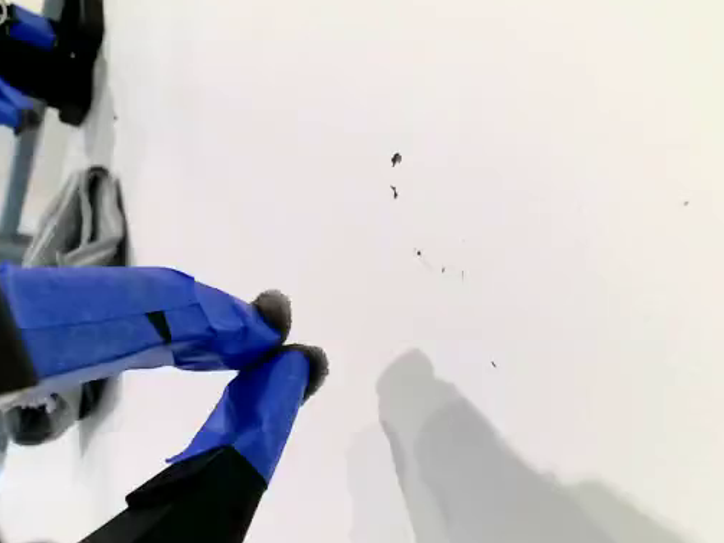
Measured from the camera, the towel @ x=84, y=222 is 496 millimetres away.
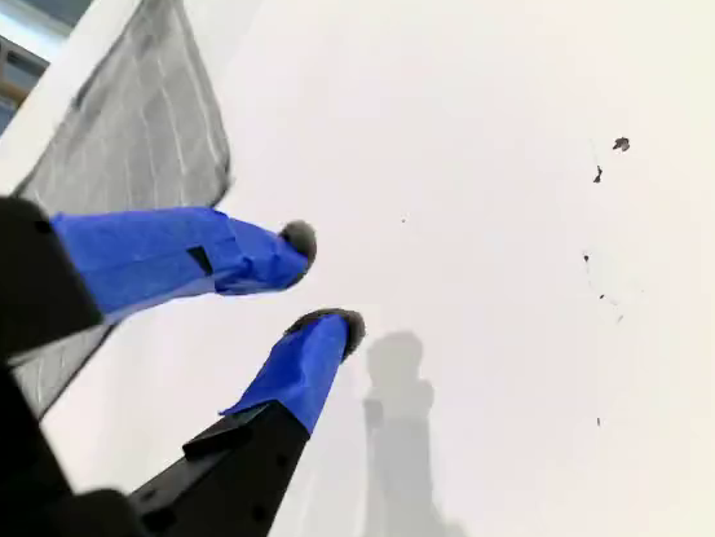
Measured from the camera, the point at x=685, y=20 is 135 millimetres away.
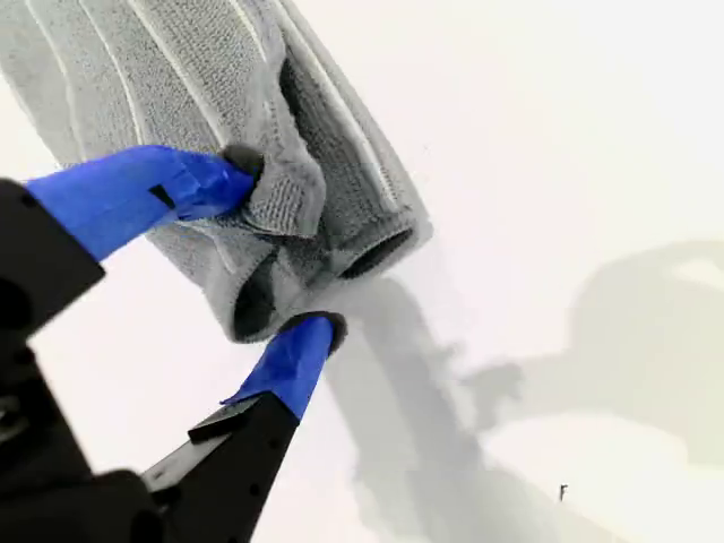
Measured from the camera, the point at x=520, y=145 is 146 millimetres away.
